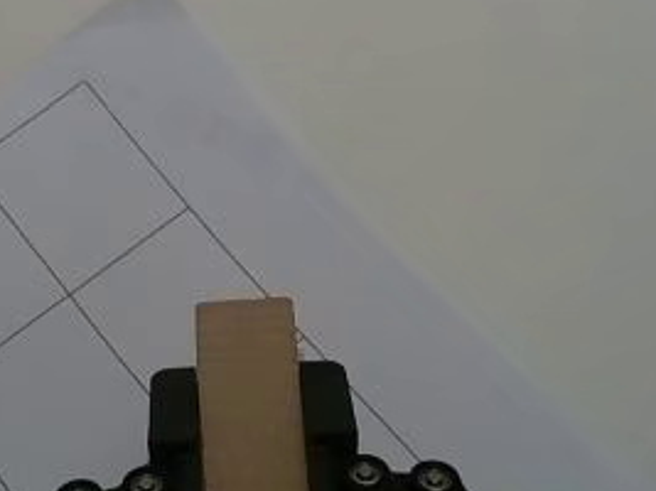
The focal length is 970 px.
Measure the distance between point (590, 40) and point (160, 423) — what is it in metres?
0.136

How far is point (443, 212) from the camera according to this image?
21.5cm

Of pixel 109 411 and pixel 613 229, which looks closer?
pixel 109 411

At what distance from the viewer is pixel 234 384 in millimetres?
169

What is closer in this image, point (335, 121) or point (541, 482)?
point (541, 482)

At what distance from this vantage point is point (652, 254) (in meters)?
0.214

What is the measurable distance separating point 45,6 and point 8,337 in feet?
0.272

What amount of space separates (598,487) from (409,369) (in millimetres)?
41

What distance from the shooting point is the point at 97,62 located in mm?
221

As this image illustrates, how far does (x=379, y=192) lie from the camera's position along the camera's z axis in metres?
0.215

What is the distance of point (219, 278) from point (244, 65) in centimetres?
5.3

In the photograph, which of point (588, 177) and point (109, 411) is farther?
point (588, 177)

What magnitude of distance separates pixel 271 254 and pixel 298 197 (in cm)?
1.4

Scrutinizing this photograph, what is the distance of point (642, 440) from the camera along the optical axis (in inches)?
7.85

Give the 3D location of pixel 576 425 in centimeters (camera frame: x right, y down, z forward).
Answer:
(4.8, 3.5, 20.0)

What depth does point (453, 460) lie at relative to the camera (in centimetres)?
19.5

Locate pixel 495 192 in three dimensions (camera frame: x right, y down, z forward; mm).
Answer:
(36, -12, 217)

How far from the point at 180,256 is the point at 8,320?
1.51 inches

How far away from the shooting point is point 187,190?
21.1 cm

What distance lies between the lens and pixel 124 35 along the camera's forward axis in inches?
8.83

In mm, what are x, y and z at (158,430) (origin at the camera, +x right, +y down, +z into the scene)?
(-28, 31, 162)
